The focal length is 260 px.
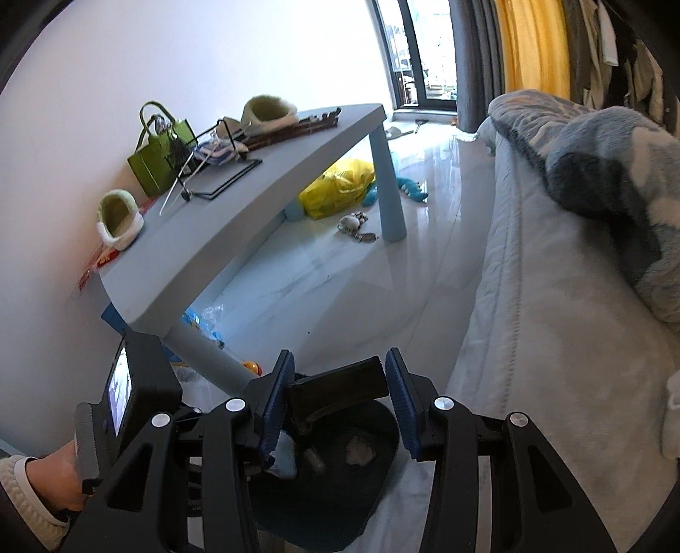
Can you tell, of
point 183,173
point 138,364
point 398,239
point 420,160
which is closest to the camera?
point 138,364

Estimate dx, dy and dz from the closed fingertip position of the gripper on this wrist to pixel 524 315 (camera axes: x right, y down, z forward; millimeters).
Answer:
(146, -14, 39)

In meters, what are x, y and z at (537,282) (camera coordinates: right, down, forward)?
(0.170, -0.004, 0.177)

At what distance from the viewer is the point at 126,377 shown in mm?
107

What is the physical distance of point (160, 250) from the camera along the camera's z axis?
32.2 centimetres

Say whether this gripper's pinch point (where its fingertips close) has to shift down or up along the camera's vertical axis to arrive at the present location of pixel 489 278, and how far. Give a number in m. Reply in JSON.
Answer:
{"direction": "up", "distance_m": 0.047}

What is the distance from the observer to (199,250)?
0.935ft

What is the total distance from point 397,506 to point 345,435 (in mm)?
345

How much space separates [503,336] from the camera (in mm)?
174

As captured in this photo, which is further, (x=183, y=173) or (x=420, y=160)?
(x=420, y=160)

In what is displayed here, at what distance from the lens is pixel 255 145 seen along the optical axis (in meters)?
0.493

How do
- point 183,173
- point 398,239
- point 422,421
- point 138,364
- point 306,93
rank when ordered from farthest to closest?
point 306,93 → point 398,239 → point 183,173 → point 138,364 → point 422,421

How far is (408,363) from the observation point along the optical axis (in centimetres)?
59.5

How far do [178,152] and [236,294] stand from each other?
53.8 cm

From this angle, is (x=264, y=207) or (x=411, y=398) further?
(x=264, y=207)

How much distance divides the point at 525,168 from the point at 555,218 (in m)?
0.158

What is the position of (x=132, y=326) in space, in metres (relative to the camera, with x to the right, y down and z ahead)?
(-0.247, 0.047, 0.237)

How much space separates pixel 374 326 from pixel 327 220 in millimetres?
535

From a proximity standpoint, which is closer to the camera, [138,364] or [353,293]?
[138,364]

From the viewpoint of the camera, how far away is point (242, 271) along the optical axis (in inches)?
38.37

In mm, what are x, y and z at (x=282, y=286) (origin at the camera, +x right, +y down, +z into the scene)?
(-190, -3, 863)

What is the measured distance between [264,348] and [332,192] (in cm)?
64.2

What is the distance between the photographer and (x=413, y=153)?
1.293 m

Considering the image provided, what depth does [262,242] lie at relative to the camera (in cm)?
104.6

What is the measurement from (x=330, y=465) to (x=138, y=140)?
957 mm

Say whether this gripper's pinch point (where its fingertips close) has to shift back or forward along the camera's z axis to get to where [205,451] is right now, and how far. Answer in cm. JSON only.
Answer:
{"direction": "back", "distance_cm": 7.8}

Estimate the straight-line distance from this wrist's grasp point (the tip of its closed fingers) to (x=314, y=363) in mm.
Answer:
557
